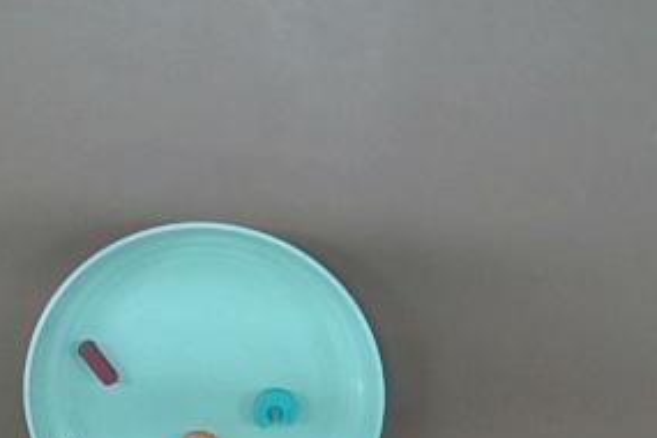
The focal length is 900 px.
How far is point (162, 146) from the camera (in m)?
0.485
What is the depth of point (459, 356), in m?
0.506
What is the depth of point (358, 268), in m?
0.497
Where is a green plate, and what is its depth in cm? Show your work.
Location: (206, 314)
Edges: (24, 394), (383, 394)
Size in the image = 383 - 24 = 359 px
Physical size ≈ 19.7 cm
Distance from the camera = focal length · physical size / size in the image = 900 · 19.7 / 359 = 49.4 cm
